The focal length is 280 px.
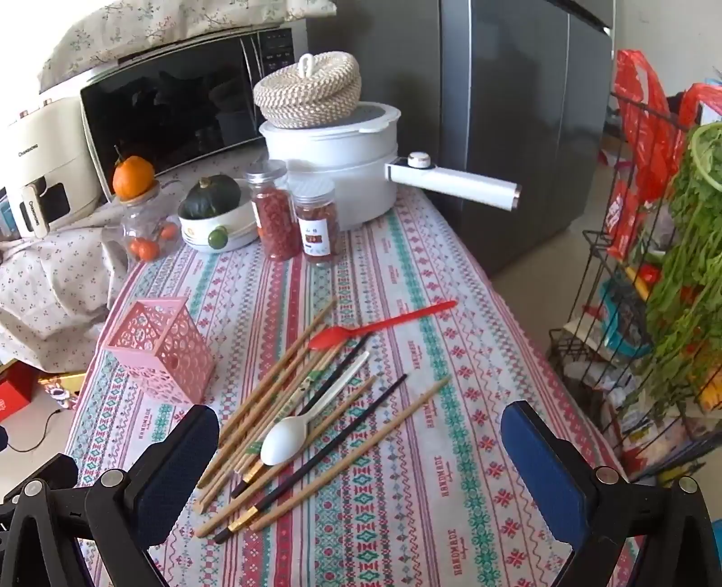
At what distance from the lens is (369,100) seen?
2.315ft

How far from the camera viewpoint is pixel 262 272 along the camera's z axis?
0.487 meters

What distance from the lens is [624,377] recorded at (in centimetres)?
29.4

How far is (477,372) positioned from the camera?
337mm

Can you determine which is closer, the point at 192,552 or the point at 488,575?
the point at 488,575

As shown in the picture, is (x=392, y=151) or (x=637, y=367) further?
(x=392, y=151)

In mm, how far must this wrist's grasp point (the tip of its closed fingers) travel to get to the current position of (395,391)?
209

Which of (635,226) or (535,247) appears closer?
(635,226)

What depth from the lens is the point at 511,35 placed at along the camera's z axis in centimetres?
44.9

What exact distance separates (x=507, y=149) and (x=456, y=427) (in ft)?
2.039

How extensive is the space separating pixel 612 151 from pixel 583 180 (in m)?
1.325

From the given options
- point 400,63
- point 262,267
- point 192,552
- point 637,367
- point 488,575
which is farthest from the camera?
point 400,63

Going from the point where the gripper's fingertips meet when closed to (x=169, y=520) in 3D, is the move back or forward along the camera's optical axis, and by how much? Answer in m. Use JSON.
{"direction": "back", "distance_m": 0.068}

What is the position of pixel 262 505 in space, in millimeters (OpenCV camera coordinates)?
(-86, 175, 239)

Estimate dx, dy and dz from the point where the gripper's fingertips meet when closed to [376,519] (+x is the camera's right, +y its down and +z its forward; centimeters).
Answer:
(1.0, 14.0, 10.2)

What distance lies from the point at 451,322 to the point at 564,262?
0.845 m

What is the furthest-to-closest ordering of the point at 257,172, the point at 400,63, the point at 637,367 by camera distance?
the point at 400,63 → the point at 257,172 → the point at 637,367

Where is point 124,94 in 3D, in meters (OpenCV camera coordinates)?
(-0.446, -0.392, 0.406)

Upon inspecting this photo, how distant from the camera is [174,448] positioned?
7.1cm

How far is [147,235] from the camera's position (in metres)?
0.518

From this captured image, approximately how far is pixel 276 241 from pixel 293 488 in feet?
1.142

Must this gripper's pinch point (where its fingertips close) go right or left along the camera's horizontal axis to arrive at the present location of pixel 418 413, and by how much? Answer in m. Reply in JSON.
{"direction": "right", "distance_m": 0.053}

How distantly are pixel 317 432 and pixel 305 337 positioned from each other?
0.126m

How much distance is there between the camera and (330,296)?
44.2 centimetres

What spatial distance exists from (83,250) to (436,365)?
708 millimetres

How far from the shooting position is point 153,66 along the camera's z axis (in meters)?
0.407

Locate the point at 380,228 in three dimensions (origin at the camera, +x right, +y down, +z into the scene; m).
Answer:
(0.031, -0.129, 0.560)
